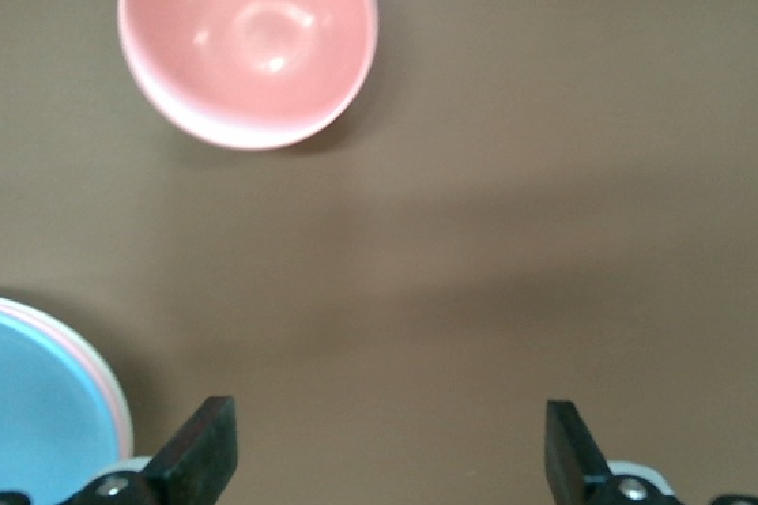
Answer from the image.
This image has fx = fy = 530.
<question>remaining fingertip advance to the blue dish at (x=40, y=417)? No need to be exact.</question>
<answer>0.17 meters</answer>
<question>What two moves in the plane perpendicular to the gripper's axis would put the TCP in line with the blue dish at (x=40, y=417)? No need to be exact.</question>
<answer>left 0.24 meters, then down 0.09 meters</answer>
